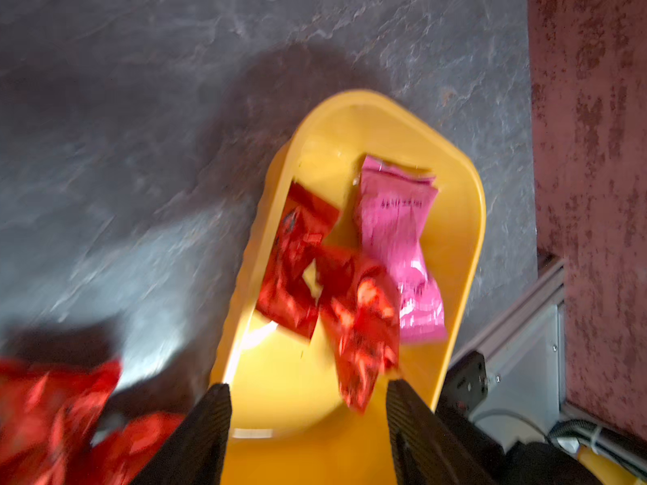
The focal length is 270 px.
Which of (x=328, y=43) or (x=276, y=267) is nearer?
(x=276, y=267)

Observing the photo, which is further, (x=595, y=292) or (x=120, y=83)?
(x=595, y=292)

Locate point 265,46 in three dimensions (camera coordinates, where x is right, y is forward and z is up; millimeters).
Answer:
(-38, 173, 118)

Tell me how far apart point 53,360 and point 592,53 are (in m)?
0.55

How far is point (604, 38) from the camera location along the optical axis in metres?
0.31

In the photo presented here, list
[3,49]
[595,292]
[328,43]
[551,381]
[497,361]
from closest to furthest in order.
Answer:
[3,49]
[328,43]
[497,361]
[595,292]
[551,381]

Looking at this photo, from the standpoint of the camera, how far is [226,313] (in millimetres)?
185

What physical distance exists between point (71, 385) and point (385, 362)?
0.16 metres

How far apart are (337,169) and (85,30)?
15.9cm

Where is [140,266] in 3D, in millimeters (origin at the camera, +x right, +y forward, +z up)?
(-109, 155, -13)

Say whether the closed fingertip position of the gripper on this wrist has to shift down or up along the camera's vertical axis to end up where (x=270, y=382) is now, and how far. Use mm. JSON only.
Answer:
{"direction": "down", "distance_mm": 49}

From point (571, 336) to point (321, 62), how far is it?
55.9 centimetres

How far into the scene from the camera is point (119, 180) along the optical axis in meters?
0.14

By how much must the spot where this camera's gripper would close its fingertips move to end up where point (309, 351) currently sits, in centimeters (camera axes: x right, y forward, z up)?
(-0.6, 12.2, -3.2)

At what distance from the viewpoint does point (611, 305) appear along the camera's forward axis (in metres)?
0.41

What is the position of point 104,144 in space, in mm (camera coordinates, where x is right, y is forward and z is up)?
(-118, 138, 49)

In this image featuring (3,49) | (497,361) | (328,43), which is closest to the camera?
(3,49)

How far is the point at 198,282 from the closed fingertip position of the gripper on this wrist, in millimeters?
112

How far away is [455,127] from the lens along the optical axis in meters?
0.27

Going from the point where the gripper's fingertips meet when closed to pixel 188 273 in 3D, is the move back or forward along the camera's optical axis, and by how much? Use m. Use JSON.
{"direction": "forward", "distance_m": 0.074}

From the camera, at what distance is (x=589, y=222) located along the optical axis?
38.9 cm

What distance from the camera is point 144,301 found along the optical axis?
159 mm

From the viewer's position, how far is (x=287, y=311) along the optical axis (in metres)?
0.15

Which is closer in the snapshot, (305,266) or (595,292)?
(305,266)

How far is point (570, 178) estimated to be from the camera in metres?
0.39

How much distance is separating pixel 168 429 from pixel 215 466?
0.321ft

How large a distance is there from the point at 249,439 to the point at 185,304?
0.11 metres
